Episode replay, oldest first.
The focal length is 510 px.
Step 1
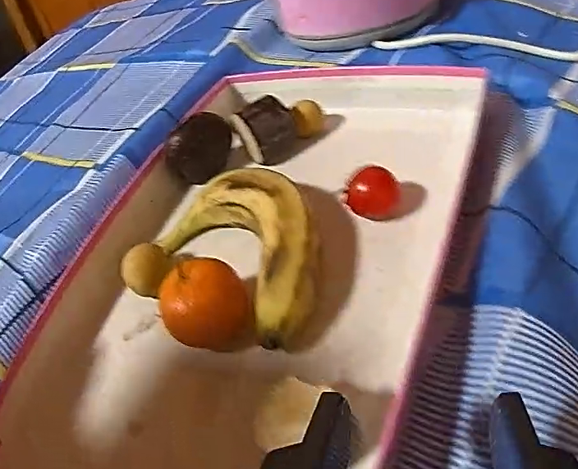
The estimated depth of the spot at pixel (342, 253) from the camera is 24 centimeters.
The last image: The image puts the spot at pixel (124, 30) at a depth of 69 centimeters.
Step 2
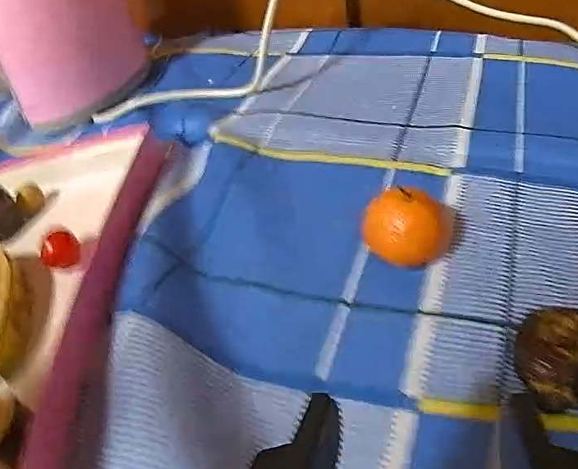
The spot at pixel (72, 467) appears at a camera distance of 20 centimeters.
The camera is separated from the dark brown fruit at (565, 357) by 17 centimeters.
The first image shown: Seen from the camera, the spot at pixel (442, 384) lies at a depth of 18 centimeters.
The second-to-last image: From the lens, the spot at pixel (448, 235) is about 19 centimeters away.
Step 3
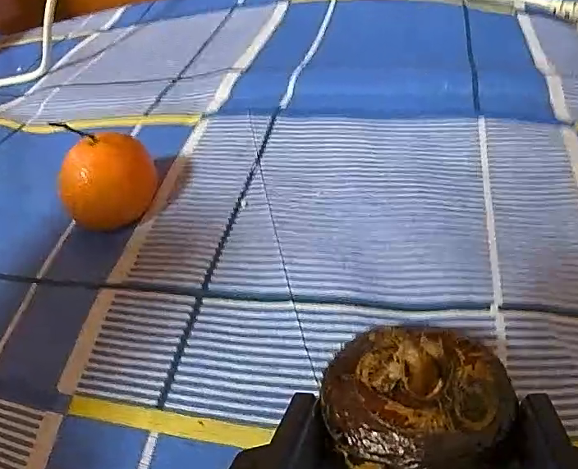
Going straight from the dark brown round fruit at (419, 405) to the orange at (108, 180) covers 14 centimeters.
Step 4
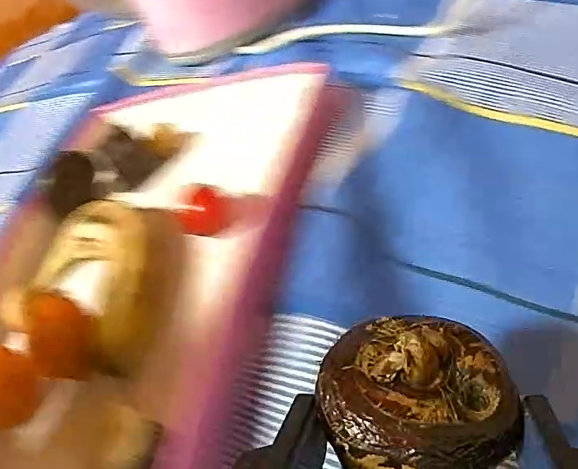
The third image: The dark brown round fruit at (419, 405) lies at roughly 10 centimeters from the camera.
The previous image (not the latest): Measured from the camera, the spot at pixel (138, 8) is 42 centimeters away.
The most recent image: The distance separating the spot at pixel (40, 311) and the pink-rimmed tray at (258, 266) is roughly 11 centimeters.
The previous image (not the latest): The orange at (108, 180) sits 18 centimeters from the camera.
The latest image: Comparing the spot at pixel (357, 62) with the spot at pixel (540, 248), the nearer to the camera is the spot at pixel (540, 248).
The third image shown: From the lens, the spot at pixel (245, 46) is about 31 centimeters away.
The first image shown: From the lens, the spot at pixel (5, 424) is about 21 centimeters away.
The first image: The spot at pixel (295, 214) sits 23 centimeters from the camera.
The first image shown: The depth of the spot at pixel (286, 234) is 22 centimeters.
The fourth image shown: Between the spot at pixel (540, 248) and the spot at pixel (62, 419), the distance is 23 centimeters.
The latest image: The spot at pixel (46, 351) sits 21 centimeters from the camera.
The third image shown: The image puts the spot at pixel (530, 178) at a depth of 18 centimeters.
